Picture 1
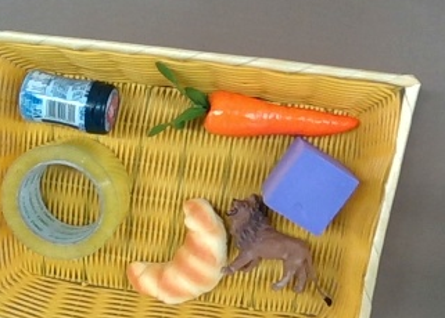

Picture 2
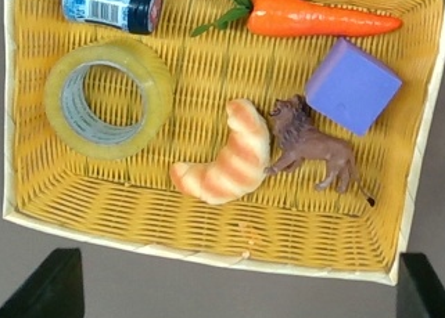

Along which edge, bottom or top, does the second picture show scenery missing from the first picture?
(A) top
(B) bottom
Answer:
B
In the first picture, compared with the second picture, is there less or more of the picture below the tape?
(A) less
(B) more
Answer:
A
